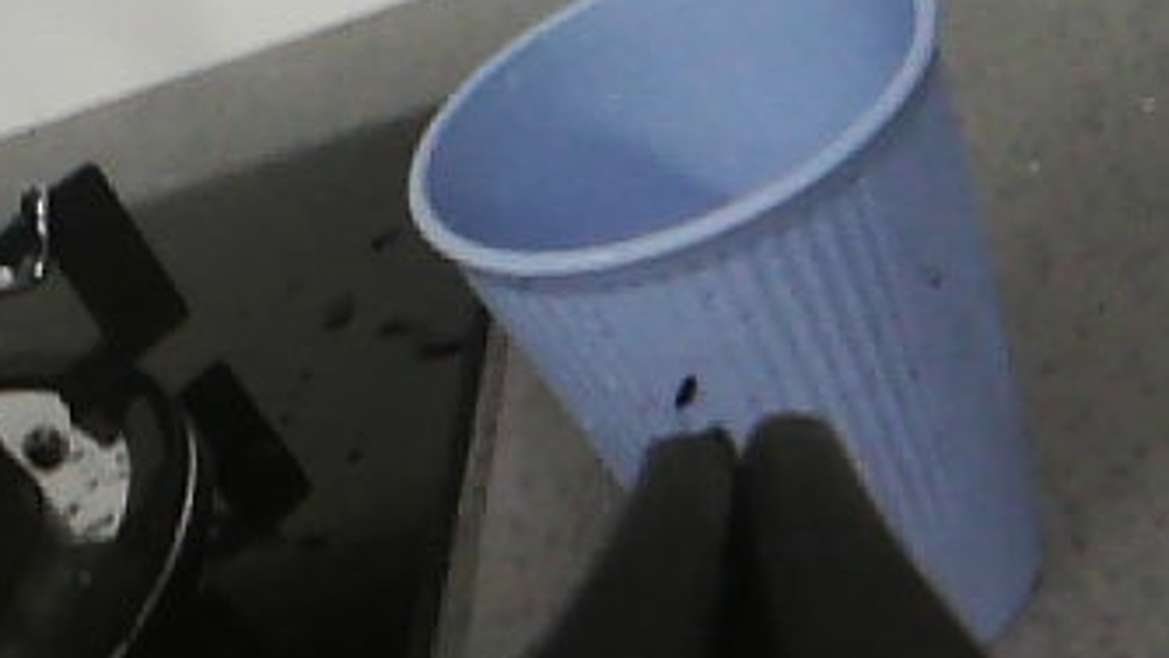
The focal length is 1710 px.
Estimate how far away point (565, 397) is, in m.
0.251
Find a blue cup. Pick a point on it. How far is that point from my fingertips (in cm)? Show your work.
Where the fingertips would meet: pixel (758, 551), depth ≈ 11.7 cm
Blue cup: pixel (729, 131), depth ≈ 29.6 cm
Ahead = object depth - fingertip depth = 29.6 - 11.7 = 17.9 cm
Right of the fingertips ≈ -0.4 cm
Down from the fingertips ≈ -2.4 cm
Total distance = √(ahead² + right² + down²) = √(17.9² + (-0.4)² + (-2.4)²) = 18.1 cm
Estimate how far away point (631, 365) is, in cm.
23.2
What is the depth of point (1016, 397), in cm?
27.5
